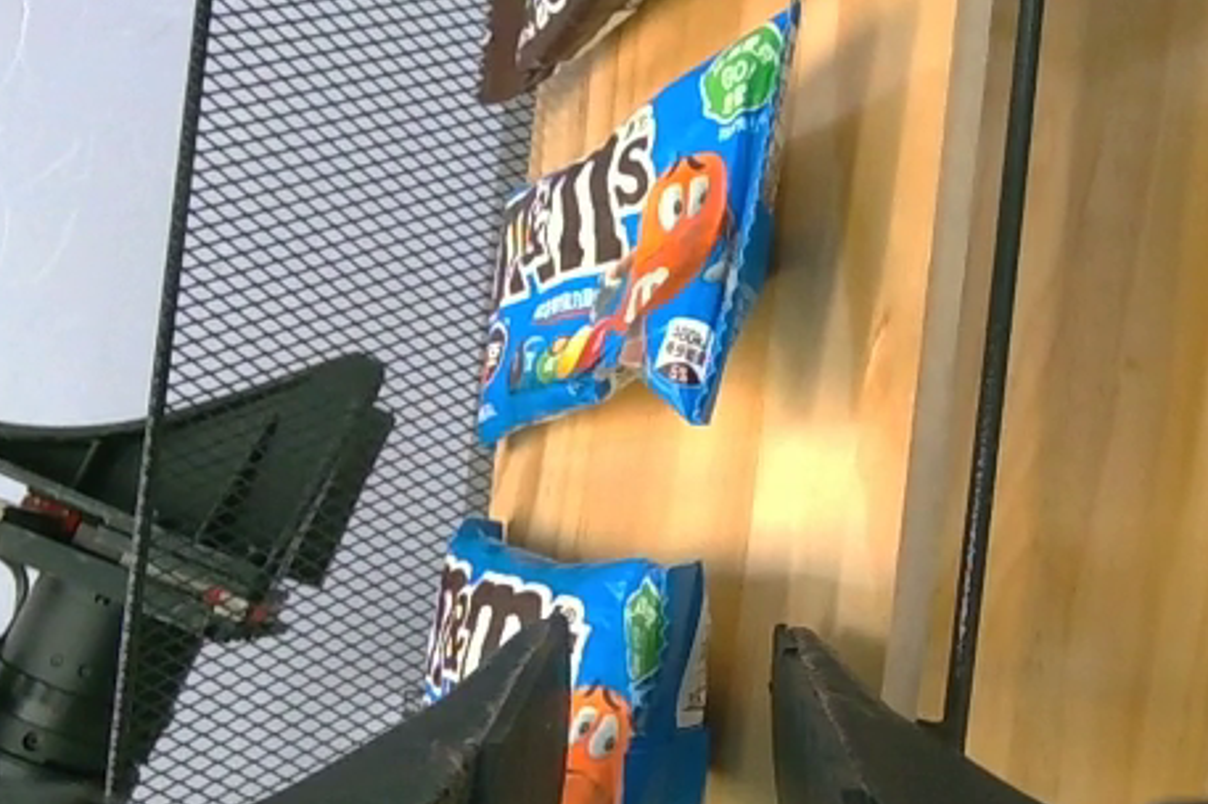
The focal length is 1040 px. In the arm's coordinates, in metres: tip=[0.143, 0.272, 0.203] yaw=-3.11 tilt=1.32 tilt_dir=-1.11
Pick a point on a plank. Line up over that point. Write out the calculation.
Plank: at (852, 294)
Where the gripper would land: (666, 655)
Offset right in the image: about 0.018 m
Offset up in the image: about 0.054 m
Image right, in the arm's axes = (cos(yaw), sin(yaw)) = (cos(-3.11), sin(-3.11)) = (-1.000, -0.032)
Image up, in the arm's axes = (-sin(yaw), cos(yaw)) = (0.032, -1.000)
Move = offset right * image right + offset up * image up = 0.018 * (-1.000, -0.032) + 0.054 * (0.032, -1.000) = (-0.016, -0.055) m
Target = tip + move = (0.143, 0.272) + (-0.016, -0.055) = (0.127, 0.217) m
Distance to move = sqrt((-0.016)^2 + (-0.055)^2) = 0.057 m
Lined up before the move (within 0.02 m)? 0.057 >= 0.02, so no
